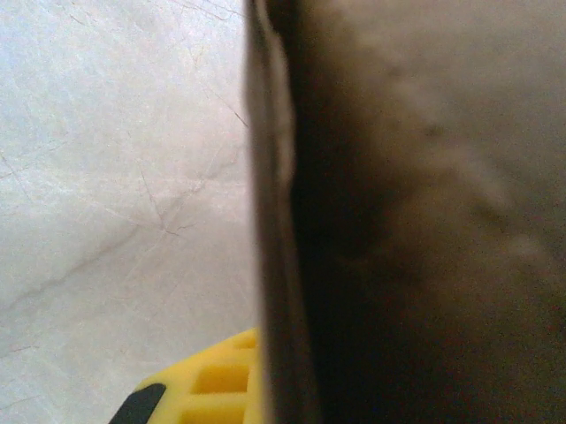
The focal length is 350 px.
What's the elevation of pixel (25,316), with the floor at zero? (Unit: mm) It's 0 mm up.
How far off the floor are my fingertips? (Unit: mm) I'd estimate 68 mm.
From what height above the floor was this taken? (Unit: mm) It's 140 mm up.
